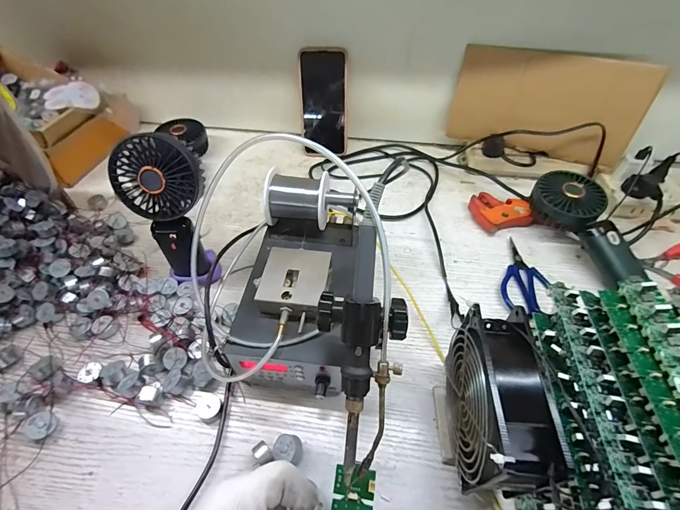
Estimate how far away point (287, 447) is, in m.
0.31
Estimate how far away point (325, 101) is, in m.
0.59
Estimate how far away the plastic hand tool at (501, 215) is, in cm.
52.1
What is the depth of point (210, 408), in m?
0.34
